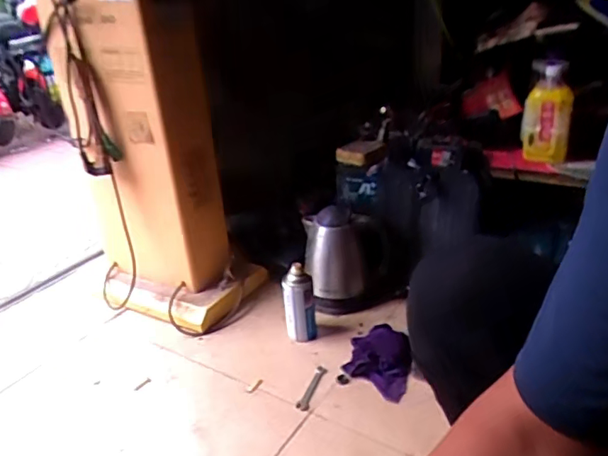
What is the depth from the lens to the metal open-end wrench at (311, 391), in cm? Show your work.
Edges: (324, 367), (300, 410)
Actual size parallel to the image plane ≈ 9.3 cm
Size in pixels = √((324 - 300)² + (410 - 367)²) = 49 px
Focal length ≈ 530 px
Distance = focal length · actual size / size in pixels = 530 · 9.3 / 49 = 100.6 cm
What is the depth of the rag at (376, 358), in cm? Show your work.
Edges: (351, 339), (409, 375)
Actual size parallel to the image plane ≈ 13.4 cm
Size in pixels = √((409 - 351)² + (375 - 339)²) = 68 px
Distance = focal length · actual size / size in pixels = 530 · 13.4 / 68 = 104.4 cm
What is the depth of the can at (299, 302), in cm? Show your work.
Edges: (294, 262), (304, 342)
Actual size parallel to the image plane ≈ 17.0 cm
Size in pixels = √((304 - 294)² + (342 - 262)²) = 81 px
Distance = focal length · actual size / size in pixels = 530 · 17.0 / 81 = 111.2 cm
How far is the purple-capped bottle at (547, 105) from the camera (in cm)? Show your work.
Edges: (554, 59), (541, 162)
Actual size parallel to the image plane ≈ 24.2 cm
Size in pixels = √((554 - 541)² + (162 - 59)²) = 104 px
Distance = focal length · actual size / size in pixels = 530 · 24.2 / 104 = 123.3 cm
